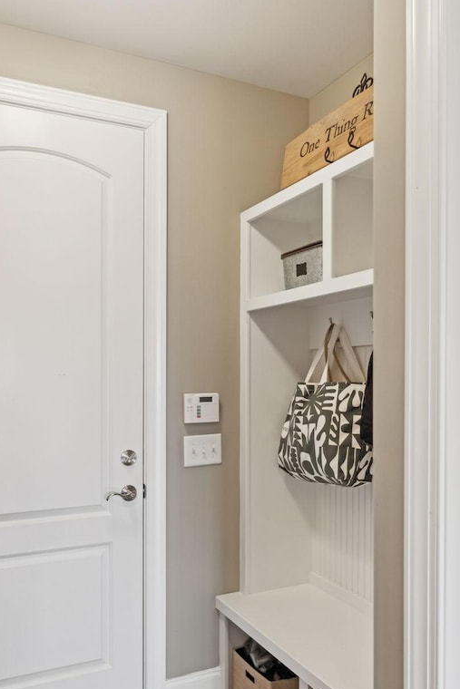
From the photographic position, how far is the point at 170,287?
224 cm

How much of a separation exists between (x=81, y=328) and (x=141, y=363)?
25 centimetres

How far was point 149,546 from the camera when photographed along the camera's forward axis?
214cm

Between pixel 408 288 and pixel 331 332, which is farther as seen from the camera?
pixel 331 332

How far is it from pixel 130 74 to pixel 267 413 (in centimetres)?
138

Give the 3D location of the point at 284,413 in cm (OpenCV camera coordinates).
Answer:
(22, 28, 240)

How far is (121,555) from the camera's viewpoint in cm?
211

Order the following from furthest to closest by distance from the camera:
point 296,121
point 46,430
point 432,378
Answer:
point 296,121, point 46,430, point 432,378

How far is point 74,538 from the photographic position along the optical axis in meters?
2.04

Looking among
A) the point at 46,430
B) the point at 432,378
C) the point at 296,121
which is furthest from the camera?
the point at 296,121

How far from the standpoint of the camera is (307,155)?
2182 mm

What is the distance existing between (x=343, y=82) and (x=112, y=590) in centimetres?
213

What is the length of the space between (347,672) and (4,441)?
131 centimetres

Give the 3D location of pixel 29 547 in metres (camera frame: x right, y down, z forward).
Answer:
(-0.69, 0.70, 1.97)

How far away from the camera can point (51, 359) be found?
203 centimetres

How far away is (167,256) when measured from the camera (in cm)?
224

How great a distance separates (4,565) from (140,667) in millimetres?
649

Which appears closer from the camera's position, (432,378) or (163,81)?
(432,378)

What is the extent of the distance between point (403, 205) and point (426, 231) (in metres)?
0.10

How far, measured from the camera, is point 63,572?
6.61 ft

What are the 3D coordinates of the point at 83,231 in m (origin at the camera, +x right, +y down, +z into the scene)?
(-0.53, -0.40, 2.11)

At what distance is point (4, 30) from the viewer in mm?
2017

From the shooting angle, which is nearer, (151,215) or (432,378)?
(432,378)
